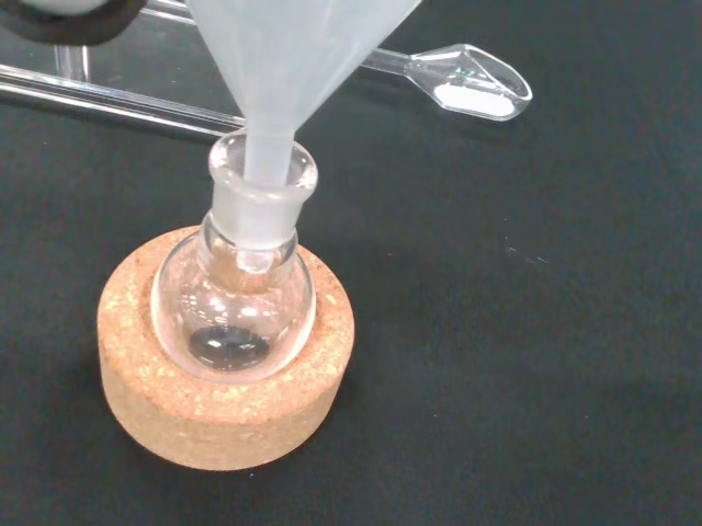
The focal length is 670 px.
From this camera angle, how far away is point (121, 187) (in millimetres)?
276

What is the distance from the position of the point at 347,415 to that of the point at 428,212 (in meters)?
0.118

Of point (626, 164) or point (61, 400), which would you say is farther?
point (626, 164)

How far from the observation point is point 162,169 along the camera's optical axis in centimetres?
28.9

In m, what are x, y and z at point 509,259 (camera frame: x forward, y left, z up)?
(0.302, -0.070, 0.002)

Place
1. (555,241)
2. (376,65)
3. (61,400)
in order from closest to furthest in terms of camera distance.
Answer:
1. (61,400)
2. (555,241)
3. (376,65)

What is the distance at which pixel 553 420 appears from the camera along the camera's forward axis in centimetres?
24.8

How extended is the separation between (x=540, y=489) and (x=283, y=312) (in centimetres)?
10.8

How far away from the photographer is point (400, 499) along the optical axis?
0.213m

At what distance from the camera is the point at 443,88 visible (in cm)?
37.2

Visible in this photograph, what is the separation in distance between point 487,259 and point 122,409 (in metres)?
0.168

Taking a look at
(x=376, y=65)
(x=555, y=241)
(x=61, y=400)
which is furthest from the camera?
(x=376, y=65)

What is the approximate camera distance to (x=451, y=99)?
373 millimetres

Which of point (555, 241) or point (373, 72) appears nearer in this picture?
point (555, 241)

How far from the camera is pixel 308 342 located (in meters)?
0.208

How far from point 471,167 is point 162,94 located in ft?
0.508

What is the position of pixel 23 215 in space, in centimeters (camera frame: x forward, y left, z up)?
(25.5, 12.5, 1.8)

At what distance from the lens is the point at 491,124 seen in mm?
374

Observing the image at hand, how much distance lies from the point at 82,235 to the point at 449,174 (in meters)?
0.173

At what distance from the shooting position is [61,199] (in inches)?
10.43

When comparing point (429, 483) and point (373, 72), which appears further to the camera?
point (373, 72)

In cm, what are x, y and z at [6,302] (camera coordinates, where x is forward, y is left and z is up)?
(22.8, 11.7, -1.3)

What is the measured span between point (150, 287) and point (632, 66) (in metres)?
0.390
